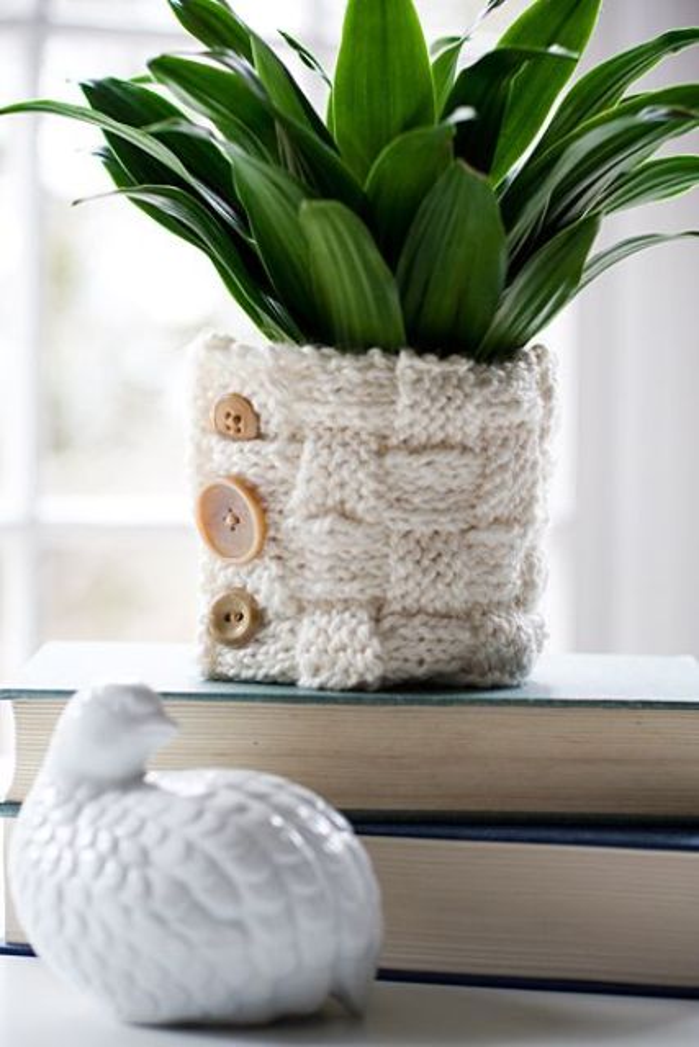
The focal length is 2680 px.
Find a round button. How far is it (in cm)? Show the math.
Location: (231, 519)
Edges: (216, 480), (248, 561)
Apparent size = sqrt((248 - 216)**2 + (561 - 480)**2) = 87 px
True size ~ 3.0 cm
Distance = focal length * true size / apparent size = 2680 * 3.0 / 87 = 92.4 cm
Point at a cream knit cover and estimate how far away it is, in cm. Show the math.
Location: (382, 512)
Edges: (221, 336), (496, 683)
Apparent size = sqrt((496 - 221)**2 + (683 - 336)**2) = 443 px
True size ~ 14.9 cm
Distance = focal length * true size / apparent size = 2680 * 14.9 / 443 = 90.1 cm
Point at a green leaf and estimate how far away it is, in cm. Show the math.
Location: (218, 256)
Edges: (154, 185), (295, 339)
Apparent size = sqrt((295 - 154)**2 + (339 - 185)**2) = 209 px
True size ~ 7.2 cm
Distance = focal length * true size / apparent size = 2680 * 7.2 / 209 = 92.3 cm
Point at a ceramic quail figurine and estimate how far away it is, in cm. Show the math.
Location: (187, 879)
Edges: (33, 790), (370, 980)
Apparent size = sqrt((370 - 33)**2 + (980 - 790)**2) = 387 px
True size ~ 11.4 cm
Distance = focal length * true size / apparent size = 2680 * 11.4 / 387 = 78.9 cm
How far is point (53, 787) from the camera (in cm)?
81.6
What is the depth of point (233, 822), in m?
0.790
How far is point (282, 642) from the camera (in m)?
0.913
